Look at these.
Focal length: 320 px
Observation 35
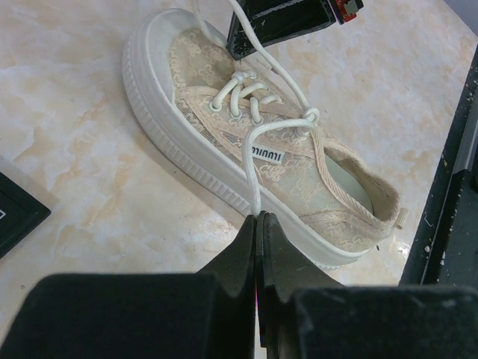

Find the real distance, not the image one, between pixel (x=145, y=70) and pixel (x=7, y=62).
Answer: Estimated: 0.096 m.
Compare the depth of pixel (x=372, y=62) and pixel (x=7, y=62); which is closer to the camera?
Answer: Pixel (x=7, y=62), I think.
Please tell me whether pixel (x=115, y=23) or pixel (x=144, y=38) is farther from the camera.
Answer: Pixel (x=115, y=23) is the farther one.
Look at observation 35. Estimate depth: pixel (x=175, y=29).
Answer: It's 0.236 m away.
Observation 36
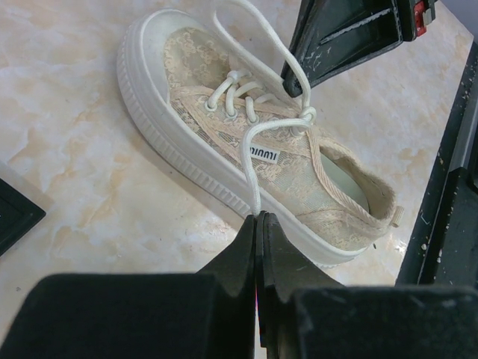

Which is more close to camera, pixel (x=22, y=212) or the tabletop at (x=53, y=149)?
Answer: Pixel (x=22, y=212), by the look of it.
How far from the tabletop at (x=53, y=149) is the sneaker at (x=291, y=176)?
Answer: Around 0.163 m, point to point.
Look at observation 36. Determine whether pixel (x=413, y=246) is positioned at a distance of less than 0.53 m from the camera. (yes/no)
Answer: Yes.
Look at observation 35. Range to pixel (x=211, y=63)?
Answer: Somewhere near 0.253 m.
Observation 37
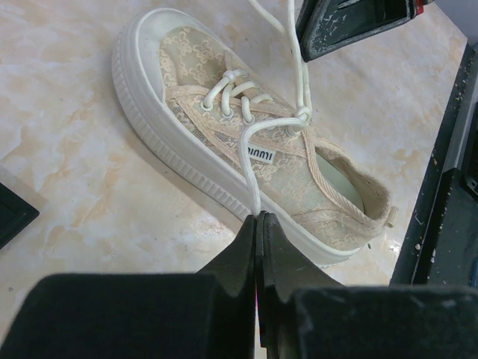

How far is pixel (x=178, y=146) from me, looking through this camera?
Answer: That's 0.230 m.
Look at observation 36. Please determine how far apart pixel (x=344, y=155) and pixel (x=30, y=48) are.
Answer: About 0.241 m apart.
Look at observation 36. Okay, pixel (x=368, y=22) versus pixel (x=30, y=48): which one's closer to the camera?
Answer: Pixel (x=368, y=22) is closer to the camera.
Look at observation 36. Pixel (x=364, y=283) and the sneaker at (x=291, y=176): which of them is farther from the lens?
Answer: Pixel (x=364, y=283) is deeper.
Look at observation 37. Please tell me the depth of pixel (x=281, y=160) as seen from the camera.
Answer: Roughly 0.218 m from the viewpoint.
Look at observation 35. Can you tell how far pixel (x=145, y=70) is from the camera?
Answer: Roughly 0.230 m.
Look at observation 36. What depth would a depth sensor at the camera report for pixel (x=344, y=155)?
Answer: Somewhere near 0.226 m.
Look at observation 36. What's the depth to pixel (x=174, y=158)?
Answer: It's roughly 0.244 m from the lens.
